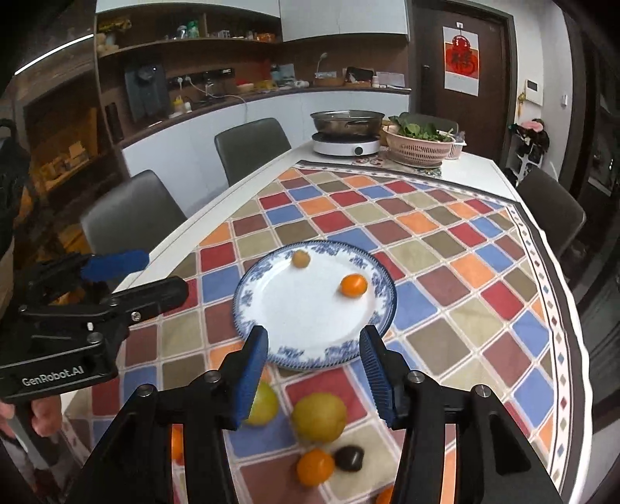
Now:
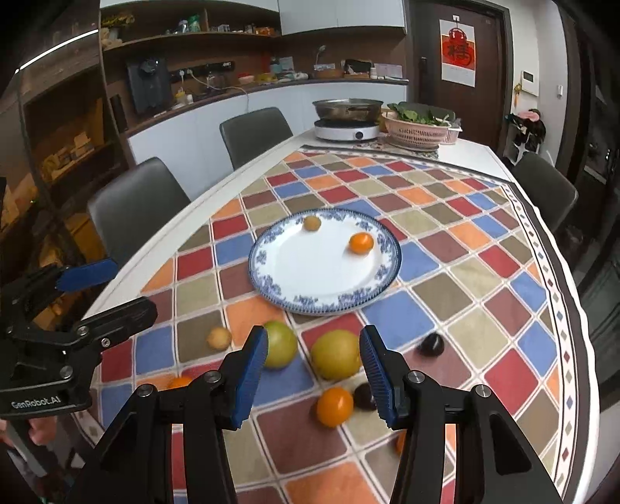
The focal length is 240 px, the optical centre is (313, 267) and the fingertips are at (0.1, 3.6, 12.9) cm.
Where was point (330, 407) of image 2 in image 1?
[311, 466]
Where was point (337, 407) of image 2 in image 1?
[318, 467]
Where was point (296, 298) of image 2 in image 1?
[281, 349]
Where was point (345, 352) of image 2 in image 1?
[328, 413]
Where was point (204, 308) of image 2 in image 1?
[188, 351]
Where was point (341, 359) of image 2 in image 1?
[324, 421]
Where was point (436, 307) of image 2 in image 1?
[430, 359]
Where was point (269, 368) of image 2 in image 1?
[252, 424]
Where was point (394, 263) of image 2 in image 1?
[388, 310]
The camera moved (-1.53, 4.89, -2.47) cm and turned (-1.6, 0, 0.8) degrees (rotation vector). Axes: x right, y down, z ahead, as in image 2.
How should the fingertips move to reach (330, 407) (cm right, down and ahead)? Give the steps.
In image 1: (311, 466)
Lens distortion: too large to triangulate
Depth ≈ 17.7 cm
Right of the camera ≈ 1.4 cm
Down from the camera ≈ 11.8 cm
From the fingertips = (right, down, depth) - fingertips = (1.4, 11.8, 17.7) - (0.1, 3.6, 12.9) = (1.3, 8.2, 4.8) cm
Would closing now pinch that exact spot? no
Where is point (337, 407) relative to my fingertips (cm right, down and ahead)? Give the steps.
In image 1: (318, 467)
Lens distortion: too large to triangulate
Depth ≈ 17.5 cm
Right of the camera ≈ 2.0 cm
Down from the camera ≈ 11.7 cm
From the fingertips = (right, down, depth) - fingertips = (2.0, 11.7, 17.5) - (0.1, 3.6, 12.9) = (1.9, 8.1, 4.6) cm
Would closing now pinch that exact spot? no
